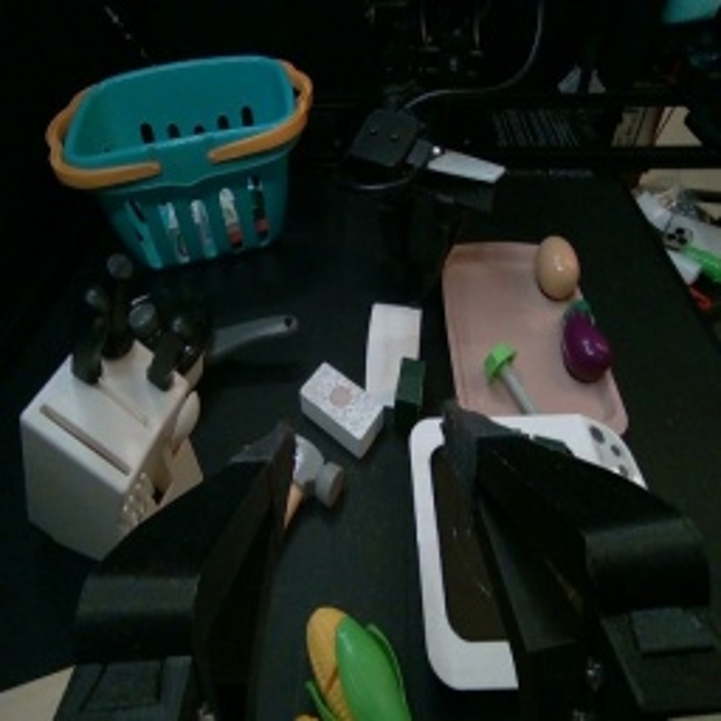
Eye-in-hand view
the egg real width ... 41 mm.
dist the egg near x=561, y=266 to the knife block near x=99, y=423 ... 423 mm.
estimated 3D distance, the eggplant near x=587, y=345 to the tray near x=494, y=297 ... 108 mm.
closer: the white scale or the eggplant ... The white scale.
